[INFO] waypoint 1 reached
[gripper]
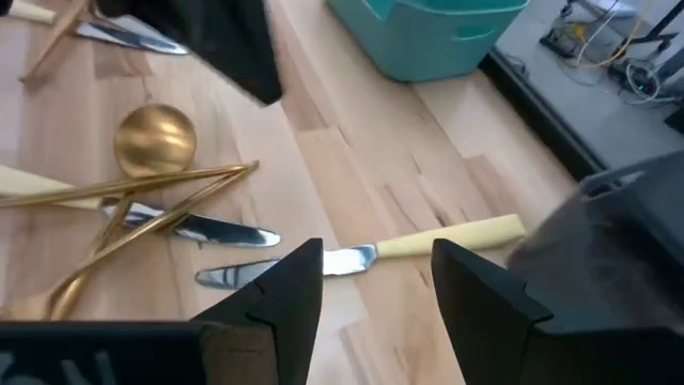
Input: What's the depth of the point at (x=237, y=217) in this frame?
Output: It's about 22 cm away.
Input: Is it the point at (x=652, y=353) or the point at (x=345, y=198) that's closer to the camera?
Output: The closer one is the point at (x=652, y=353).
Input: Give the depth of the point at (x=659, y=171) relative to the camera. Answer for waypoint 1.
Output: Roughly 21 cm.
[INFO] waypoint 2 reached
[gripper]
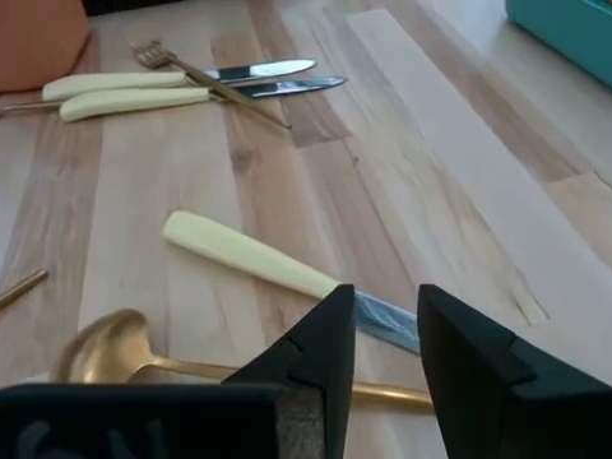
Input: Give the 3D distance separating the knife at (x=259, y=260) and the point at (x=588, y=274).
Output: The distance is about 17 cm.
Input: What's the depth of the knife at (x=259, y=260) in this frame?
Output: Maybe 21 cm.
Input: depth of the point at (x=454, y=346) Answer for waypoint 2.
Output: It's roughly 8 cm from the lens.
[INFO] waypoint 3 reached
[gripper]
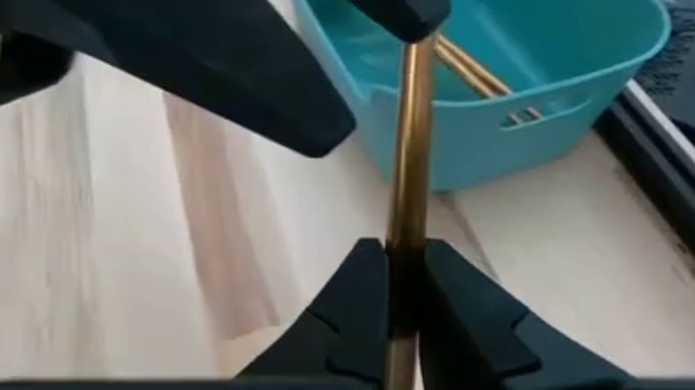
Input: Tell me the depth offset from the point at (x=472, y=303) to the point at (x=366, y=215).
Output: It's 21 cm farther away.
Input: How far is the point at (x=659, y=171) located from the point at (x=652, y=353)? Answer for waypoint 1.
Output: Looks like 24 cm.
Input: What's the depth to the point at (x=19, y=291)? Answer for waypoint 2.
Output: Approximately 23 cm.
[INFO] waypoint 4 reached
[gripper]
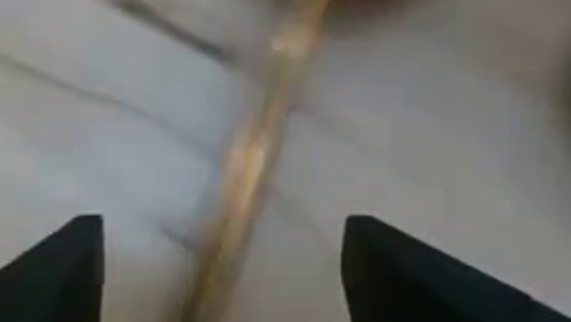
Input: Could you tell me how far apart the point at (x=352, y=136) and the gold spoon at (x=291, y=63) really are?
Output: Around 2 cm.
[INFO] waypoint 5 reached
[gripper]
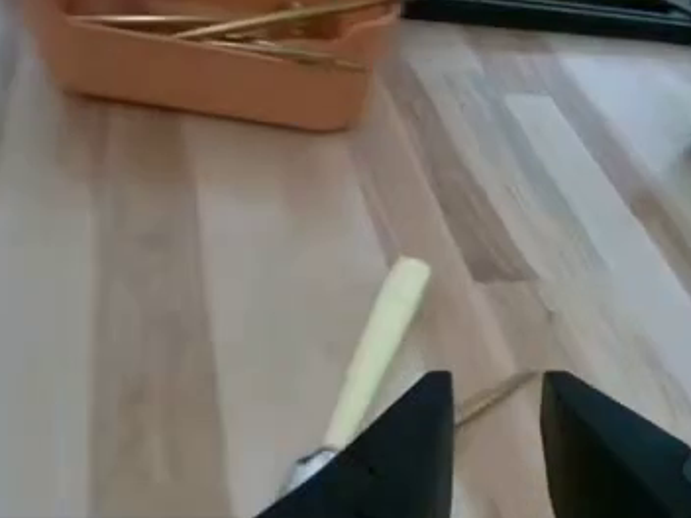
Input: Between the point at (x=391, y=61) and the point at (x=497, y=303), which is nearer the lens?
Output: That's the point at (x=497, y=303).
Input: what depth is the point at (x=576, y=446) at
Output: The point at (x=576, y=446) sits about 8 cm away.
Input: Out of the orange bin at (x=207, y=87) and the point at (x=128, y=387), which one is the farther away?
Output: Probably the orange bin at (x=207, y=87).
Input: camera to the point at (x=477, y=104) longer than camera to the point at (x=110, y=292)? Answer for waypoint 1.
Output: Yes.
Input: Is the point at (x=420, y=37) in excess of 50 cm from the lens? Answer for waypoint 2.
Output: No.
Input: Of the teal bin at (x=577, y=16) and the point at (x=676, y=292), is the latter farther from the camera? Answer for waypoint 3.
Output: No.
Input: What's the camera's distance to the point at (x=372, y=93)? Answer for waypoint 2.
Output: Roughly 32 cm from the viewpoint.
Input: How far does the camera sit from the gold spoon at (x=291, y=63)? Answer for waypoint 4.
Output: That's 14 cm.
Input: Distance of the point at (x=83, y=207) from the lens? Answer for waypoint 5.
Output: Around 33 cm.
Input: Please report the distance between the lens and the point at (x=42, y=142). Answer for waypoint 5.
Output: About 36 cm.
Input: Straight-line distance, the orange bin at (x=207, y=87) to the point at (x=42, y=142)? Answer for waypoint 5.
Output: The distance is about 9 cm.
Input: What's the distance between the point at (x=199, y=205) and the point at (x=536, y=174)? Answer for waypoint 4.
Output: 7 cm or so.
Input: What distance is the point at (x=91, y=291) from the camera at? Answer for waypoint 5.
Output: The camera is 29 cm from the point at (x=91, y=291).
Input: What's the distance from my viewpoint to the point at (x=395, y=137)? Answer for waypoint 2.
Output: 28 cm from the camera.
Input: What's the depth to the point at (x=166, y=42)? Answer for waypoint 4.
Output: 13 cm from the camera.
